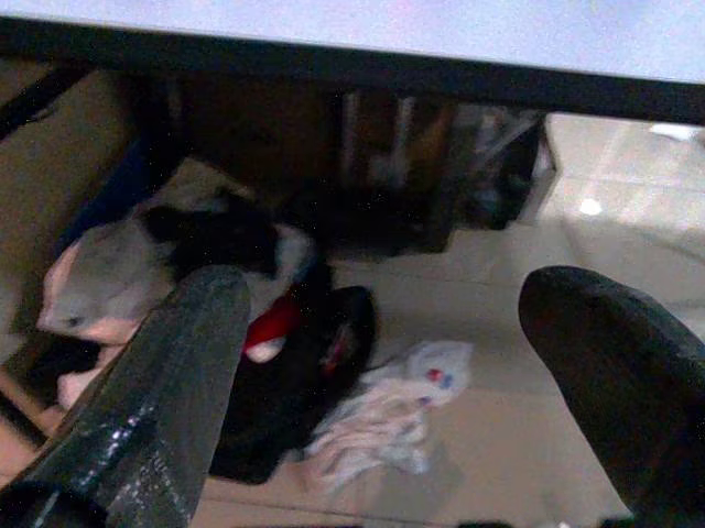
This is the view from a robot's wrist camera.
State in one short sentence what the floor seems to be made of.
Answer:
The floor seems to be made of glossy, light-coloured tiles.
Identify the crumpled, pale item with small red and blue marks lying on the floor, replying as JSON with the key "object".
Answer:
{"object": "cloth"}
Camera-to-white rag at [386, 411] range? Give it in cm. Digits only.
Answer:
79.5
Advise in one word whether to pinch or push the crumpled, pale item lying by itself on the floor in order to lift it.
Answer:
Pinch
